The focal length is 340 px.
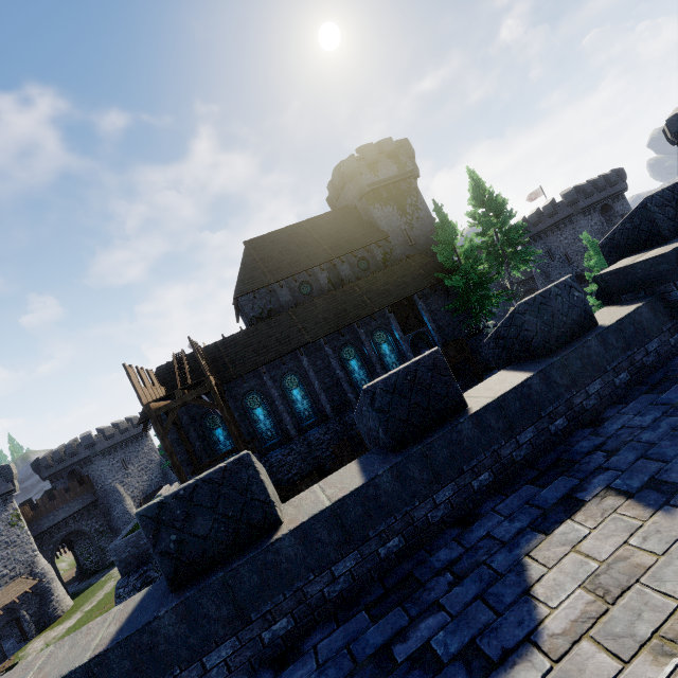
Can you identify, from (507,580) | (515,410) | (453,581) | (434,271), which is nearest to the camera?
(507,580)

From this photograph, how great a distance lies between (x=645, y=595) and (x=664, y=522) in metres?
0.83

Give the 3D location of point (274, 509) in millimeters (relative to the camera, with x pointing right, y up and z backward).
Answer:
(-777, -2061, -4109)

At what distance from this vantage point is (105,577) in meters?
41.0

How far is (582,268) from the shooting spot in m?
46.3

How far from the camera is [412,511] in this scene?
13.9 ft

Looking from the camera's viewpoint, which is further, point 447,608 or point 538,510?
point 538,510

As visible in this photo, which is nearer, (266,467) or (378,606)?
(378,606)

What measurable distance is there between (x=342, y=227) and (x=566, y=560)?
32.5m

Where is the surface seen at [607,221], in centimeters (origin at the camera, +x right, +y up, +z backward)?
(3723, 1623, -4700)

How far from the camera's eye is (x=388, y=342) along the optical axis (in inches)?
1090

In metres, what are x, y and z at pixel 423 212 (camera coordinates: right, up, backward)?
(8.42, 12.65, -33.88)

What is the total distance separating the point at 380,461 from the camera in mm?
4551

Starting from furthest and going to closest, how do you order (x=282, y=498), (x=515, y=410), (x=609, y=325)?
(x=282, y=498) → (x=609, y=325) → (x=515, y=410)

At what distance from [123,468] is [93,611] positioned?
788 inches

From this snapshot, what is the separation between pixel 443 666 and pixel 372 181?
34.4m

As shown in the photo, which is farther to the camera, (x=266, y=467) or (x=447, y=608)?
(x=266, y=467)

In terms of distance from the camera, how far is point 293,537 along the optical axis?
3.85 meters

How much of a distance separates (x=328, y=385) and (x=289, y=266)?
438 inches

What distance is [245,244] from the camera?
104 ft

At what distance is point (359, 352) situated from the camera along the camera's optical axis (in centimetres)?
2684

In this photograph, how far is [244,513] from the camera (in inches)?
158

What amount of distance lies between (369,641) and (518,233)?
31.9 m
